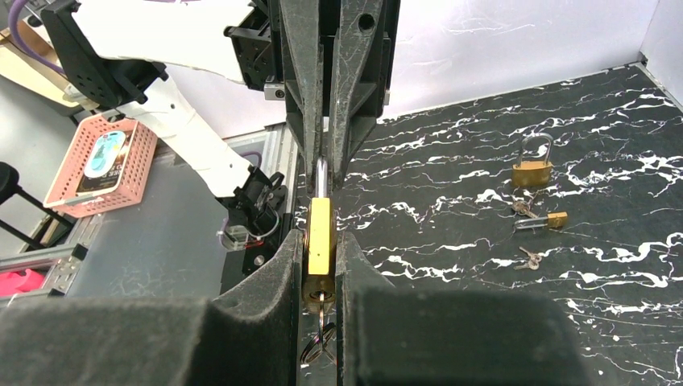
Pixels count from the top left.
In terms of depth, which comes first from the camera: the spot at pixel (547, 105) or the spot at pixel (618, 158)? the spot at pixel (618, 158)
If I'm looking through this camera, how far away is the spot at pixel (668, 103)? Somewhere near 61.1 cm.
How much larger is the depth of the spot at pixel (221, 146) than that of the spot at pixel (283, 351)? About 46.0 cm.
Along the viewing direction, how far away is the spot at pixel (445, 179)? Estimated at 63.9 cm.
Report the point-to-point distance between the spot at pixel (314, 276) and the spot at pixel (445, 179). About 56.6 cm, straight-line.
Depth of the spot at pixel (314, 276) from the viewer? It's about 11.3 cm away.
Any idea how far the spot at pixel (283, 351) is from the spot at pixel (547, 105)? Looks like 76.8 cm.
